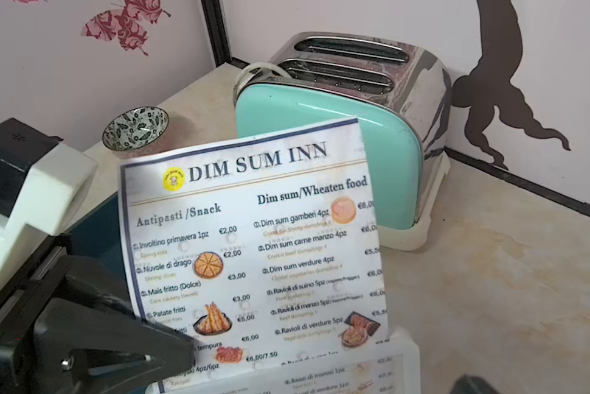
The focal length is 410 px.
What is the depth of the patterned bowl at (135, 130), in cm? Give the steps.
True span ~ 12.3 cm
Edges: (102, 141), (169, 118)
Span in pixels = sqrt((169 - 102)**2 + (141 - 118)**2) = 71 px
Depth = focal length * true span / span in pixels = 410 * 12.3 / 71 = 71.0 cm
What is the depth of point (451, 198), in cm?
58.1
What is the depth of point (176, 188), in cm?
22.0
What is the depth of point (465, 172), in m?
0.61
